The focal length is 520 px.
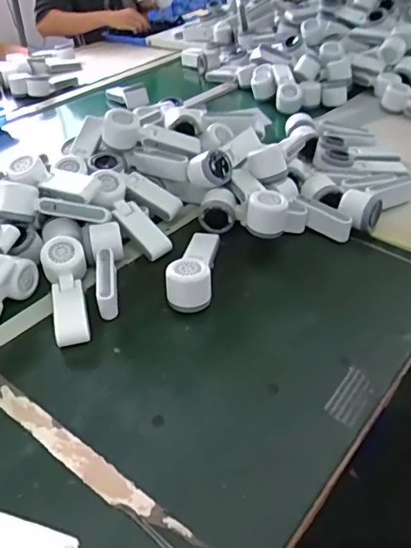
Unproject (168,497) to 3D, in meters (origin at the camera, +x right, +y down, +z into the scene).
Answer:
(-0.034, 0.207, 0.493)

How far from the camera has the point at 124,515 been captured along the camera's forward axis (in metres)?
0.483

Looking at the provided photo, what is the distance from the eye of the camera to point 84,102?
142.2 centimetres

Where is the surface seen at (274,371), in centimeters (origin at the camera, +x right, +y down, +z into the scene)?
(8.0, 11.2, 60.4)

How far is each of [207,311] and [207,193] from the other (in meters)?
0.237

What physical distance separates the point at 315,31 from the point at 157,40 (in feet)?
2.119

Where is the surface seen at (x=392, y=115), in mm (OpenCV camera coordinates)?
(422, -356, 1153)

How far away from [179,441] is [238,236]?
0.362 metres

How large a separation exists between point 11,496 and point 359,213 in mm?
600

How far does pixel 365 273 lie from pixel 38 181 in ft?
1.692

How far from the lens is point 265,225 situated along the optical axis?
768 mm

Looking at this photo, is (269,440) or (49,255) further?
(49,255)

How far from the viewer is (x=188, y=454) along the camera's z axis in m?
0.527

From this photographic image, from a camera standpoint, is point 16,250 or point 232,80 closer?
point 16,250

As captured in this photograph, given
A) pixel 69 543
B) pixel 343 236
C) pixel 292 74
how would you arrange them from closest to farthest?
pixel 69 543 → pixel 343 236 → pixel 292 74

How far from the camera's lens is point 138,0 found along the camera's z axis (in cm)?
196.1

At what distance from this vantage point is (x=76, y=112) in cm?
144.0

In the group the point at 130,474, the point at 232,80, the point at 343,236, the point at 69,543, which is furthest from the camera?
the point at 232,80

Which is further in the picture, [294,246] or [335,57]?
[335,57]

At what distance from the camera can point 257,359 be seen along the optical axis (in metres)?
0.614

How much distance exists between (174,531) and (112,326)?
281 mm

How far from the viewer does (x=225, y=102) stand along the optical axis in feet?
4.690

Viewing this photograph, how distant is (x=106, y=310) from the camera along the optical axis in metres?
0.685
